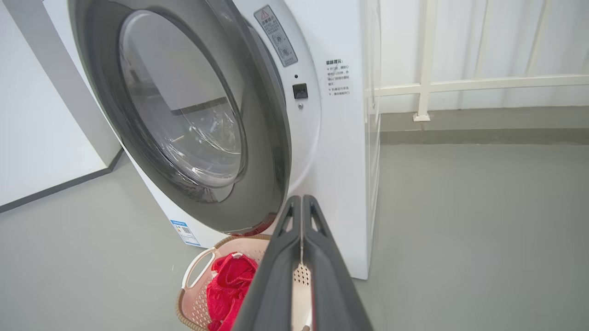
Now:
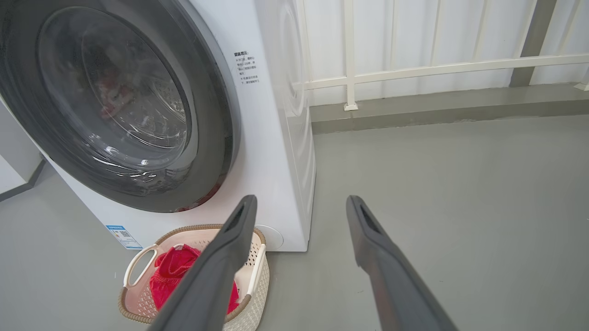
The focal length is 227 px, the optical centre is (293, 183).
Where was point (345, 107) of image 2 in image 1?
[415, 118]
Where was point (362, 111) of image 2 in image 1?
[434, 122]
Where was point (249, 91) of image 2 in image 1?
[336, 103]
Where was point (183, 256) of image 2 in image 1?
[240, 266]
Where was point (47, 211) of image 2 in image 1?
[120, 196]
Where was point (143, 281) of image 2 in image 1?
[199, 283]
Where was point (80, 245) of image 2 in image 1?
[145, 232]
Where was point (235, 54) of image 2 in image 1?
[327, 62]
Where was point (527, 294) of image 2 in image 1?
out of view
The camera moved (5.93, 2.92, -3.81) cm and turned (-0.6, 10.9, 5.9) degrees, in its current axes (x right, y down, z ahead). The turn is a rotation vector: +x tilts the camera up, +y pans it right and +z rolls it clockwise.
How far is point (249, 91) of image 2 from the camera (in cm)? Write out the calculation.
In image 1: (336, 103)
Lens distortion: small
Without the rotation = (336, 103) rotated by (0.6, -10.9, -5.9) degrees = (284, 100)
Shift in x = 284 − 249 = 35 px
Pixels from centre = 284 − 293 = -9 px
Depth = (focal length × move right − pixels from centre × move ahead) / shift = (227 × 5.93 − (-9) × (-3.81)) / 35 = (1346.11 − 34.29) / 35 = 1311.82 / 35 = 37.5 cm
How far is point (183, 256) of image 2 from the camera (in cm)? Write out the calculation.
In image 1: (240, 266)
Lens distortion: small
Without the rotation = (240, 266) rotated by (0.6, -10.9, -5.9) degrees = (202, 276)
Shift in y = 276 − 256 = 20 px
Pixels from centre = 276 − 183 = 93 px
Depth = (focal length × move down − pixels from centre × move ahead) / shift = (227 × 2.92 − 93 × (-3.81)) / 20 = (662.84 − (-354.33)) / 20 = 1017.17 / 20 = 50.9 cm
